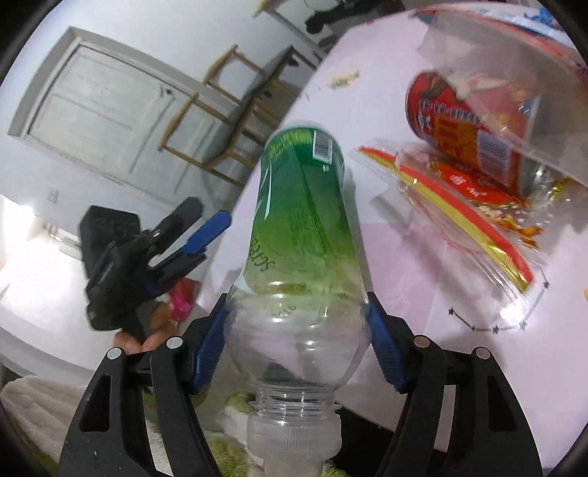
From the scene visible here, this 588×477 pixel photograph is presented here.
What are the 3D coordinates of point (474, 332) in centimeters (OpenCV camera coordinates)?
(10.1, 5.2, 9.2)

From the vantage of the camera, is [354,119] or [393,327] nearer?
[393,327]

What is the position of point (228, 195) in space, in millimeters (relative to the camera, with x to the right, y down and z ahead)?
(-515, -341, 1561)

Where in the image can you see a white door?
(95, 110)

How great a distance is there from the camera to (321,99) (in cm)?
30.9

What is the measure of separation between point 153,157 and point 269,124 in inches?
31.89

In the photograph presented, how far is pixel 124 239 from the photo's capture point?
0.596 feet

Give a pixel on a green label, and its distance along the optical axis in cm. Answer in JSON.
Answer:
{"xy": [302, 226], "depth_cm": 11.3}

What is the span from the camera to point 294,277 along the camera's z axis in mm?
95

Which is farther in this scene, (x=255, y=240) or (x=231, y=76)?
(x=231, y=76)

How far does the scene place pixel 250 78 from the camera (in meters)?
1.16

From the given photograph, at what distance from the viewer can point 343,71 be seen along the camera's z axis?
0.979 feet

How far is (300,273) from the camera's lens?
9.6 centimetres

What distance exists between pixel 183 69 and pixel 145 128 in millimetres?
455

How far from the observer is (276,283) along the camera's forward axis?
0.308 feet

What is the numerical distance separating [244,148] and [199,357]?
153.9 cm

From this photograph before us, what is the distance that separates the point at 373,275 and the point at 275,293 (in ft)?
0.30

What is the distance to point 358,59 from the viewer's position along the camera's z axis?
0.28 meters

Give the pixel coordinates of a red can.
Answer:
(474,136)

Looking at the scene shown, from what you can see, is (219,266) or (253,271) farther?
(219,266)
